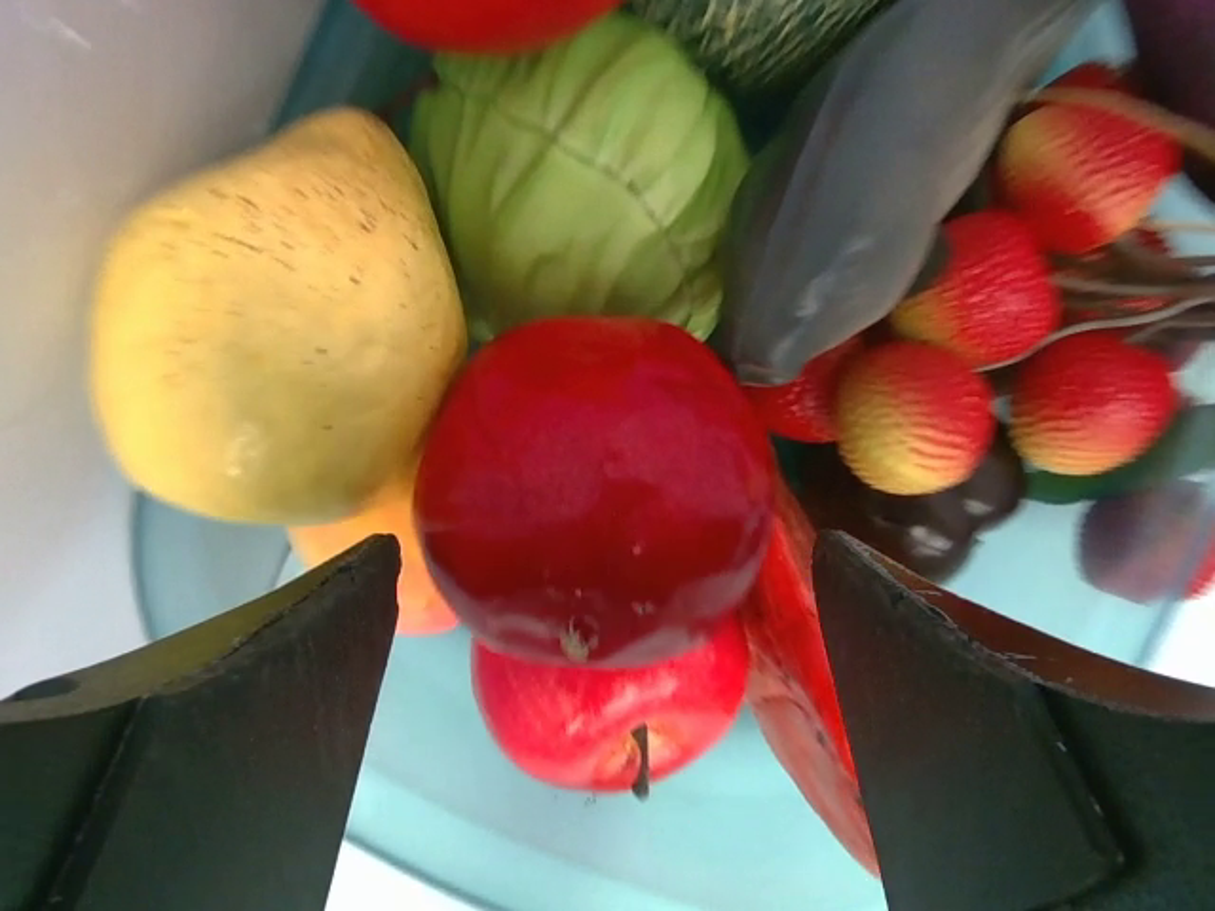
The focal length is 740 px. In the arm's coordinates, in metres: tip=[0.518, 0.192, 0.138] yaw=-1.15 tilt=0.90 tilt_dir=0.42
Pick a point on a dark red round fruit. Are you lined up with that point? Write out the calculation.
Dark red round fruit: pixel (589, 484)
Spot straight below the gripper: (604, 549)
Error right in the picture ≈ -0.002 m
Error up in the picture ≈ 0.013 m
Picture right, in the arm's axes = (cos(yaw), sin(yaw)) = (cos(-1.15), sin(-1.15)) = (0.408, -0.913)
Picture up, in the arm's axes = (-sin(yaw), cos(yaw)) = (0.913, 0.408)
Move = error right · picture right + error up · picture up = -0.002 · (0.408, -0.913) + 0.013 · (0.913, 0.408) = (0.011, 0.007) m
New position = tip + move = (0.518, 0.192) + (0.011, 0.007) = (0.529, 0.199) m
Distance to move = √(0.011² + 0.007²) = 0.013 m
Lined up (within 0.02 m)? 0.013 < 0.02, so yes
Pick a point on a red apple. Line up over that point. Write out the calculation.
Red apple: pixel (608, 710)
Spot straight below the gripper: (604, 549)
Error right in the picture ≈ 0.000 m
Error up in the picture ≈ -0.045 m
Picture right, in the arm's axes = (cos(yaw), sin(yaw)) = (cos(-1.15), sin(-1.15)) = (0.408, -0.913)
Picture up, in the arm's axes = (-sin(yaw), cos(yaw)) = (0.913, 0.408)
Move = error right · picture right + error up · picture up = 0.000 · (0.408, -0.913) + (-0.045) · (0.913, 0.408) = (-0.041, -0.018) m
New position = tip + move = (0.518, 0.192) + (-0.041, -0.018) = (0.477, 0.174) m
Distance to move = √((-0.041)² + (-0.018)²) = 0.045 m
Lined up to begin with (within 0.02 m)? 0.045 ≥ 0.02, so no
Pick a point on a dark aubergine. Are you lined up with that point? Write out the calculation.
Dark aubergine: pixel (876, 171)
Spot straight below the gripper: (604, 549)
Error right in the picture ≈ 0.056 m
Error up in the picture ≈ 0.077 m
Picture right, in the arm's axes = (cos(yaw), sin(yaw)) = (cos(-1.15), sin(-1.15)) = (0.408, -0.913)
Picture up, in the arm's axes = (-sin(yaw), cos(yaw)) = (0.913, 0.408)
Move = error right · picture right + error up · picture up = 0.056 · (0.408, -0.913) + 0.077 · (0.913, 0.408) = (0.093, -0.020) m
New position = tip + move = (0.518, 0.192) + (0.093, -0.020) = (0.611, 0.172) m
Distance to move = √(0.093² + (-0.020)²) = 0.095 m
Lined up (within 0.02 m)? 0.095 ≥ 0.02, so no
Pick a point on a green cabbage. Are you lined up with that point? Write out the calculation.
Green cabbage: pixel (568, 171)
Spot straight below the gripper: (604, 549)
Error right in the picture ≈ -0.007 m
Error up in the picture ≈ 0.080 m
Picture right, in the arm's axes = (cos(yaw), sin(yaw)) = (cos(-1.15), sin(-1.15)) = (0.408, -0.913)
Picture up, in the arm's axes = (-sin(yaw), cos(yaw)) = (0.913, 0.408)
Move = error right · picture right + error up · picture up = -0.007 · (0.408, -0.913) + 0.080 · (0.913, 0.408) = (0.070, 0.039) m
New position = tip + move = (0.518, 0.192) + (0.070, 0.039) = (0.588, 0.231) m
Distance to move = √(0.070² + 0.039²) = 0.080 m
Lined up (within 0.02 m)? 0.080 ≥ 0.02, so no
